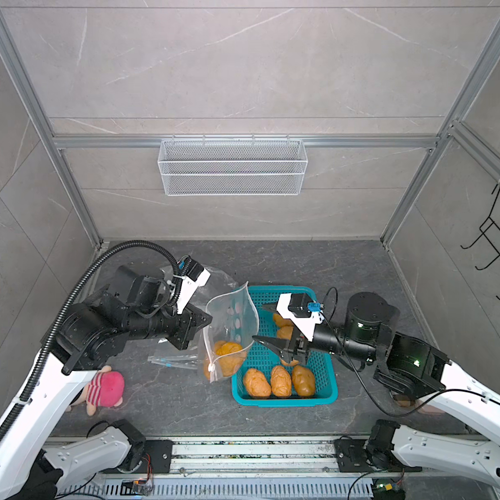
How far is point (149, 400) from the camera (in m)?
0.841
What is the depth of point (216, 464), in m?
0.745
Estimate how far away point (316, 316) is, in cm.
47.1
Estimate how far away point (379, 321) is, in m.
0.426
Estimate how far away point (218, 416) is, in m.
0.816
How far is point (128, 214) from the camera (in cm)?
116.3
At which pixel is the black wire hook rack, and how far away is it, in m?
(491, 231), 0.774 m
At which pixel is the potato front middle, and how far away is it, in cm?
(280, 382), 81.5 cm
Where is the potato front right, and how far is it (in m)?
(303, 379), 0.825 m
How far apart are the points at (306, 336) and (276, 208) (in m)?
0.739
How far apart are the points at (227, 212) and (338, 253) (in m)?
0.468
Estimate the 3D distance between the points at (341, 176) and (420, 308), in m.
0.550
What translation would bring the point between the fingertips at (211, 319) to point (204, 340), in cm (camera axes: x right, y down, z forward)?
-1.3, 4.1, -0.2
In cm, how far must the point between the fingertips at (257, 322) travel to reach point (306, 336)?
10.4
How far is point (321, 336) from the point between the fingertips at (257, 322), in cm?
12.0
